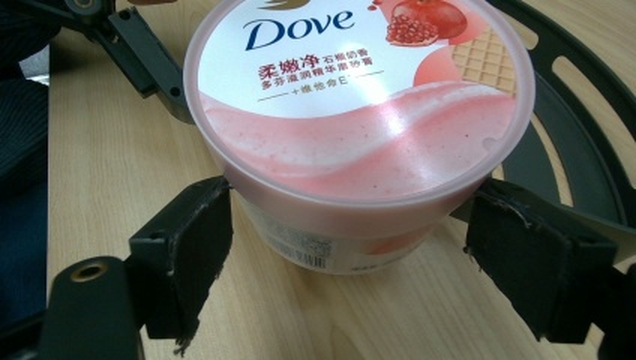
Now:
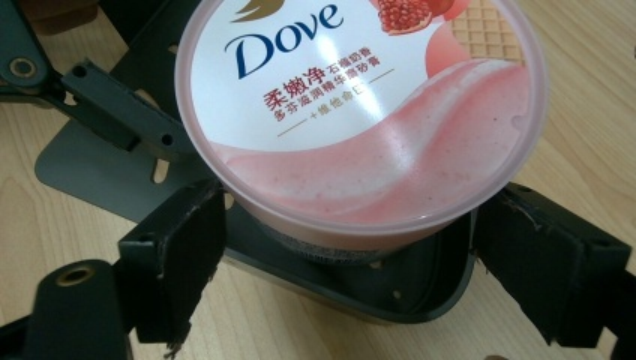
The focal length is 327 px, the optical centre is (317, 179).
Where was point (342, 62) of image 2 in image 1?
moved
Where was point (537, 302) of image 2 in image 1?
on the gripper
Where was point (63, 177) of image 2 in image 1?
hidden
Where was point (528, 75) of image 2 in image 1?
moved
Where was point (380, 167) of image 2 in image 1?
moved
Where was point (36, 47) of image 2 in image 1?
moved
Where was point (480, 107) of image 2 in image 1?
moved
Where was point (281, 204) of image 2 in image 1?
moved
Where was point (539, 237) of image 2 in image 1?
on the gripper
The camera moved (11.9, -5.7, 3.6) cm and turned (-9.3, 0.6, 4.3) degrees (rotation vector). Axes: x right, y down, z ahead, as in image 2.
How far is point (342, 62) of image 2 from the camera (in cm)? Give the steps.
Same point in image 1: it moved, so can't triangulate
Estimated depth: about 7.5 cm
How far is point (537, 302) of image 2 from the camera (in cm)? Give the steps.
Same point in image 1: it moves with the camera, so can't triangulate
Estimated depth: about 6.9 cm
